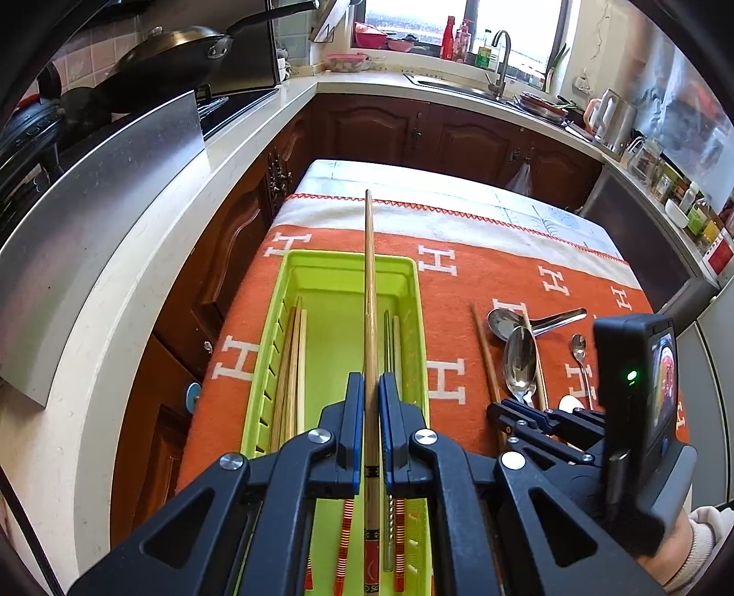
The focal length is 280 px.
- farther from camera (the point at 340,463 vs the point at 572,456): point at 572,456
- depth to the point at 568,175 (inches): 31
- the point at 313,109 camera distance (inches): 27
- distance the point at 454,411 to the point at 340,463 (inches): 7
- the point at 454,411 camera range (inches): 9
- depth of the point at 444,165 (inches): 33
